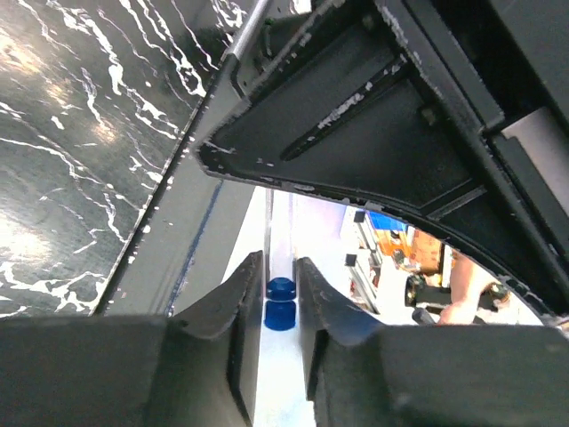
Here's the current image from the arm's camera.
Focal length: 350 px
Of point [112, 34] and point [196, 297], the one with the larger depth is point [196, 297].
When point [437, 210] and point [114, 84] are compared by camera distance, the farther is point [114, 84].
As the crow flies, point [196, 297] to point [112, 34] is 0.238 meters.
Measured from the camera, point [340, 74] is 0.102 meters away.
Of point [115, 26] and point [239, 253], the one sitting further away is point [239, 253].
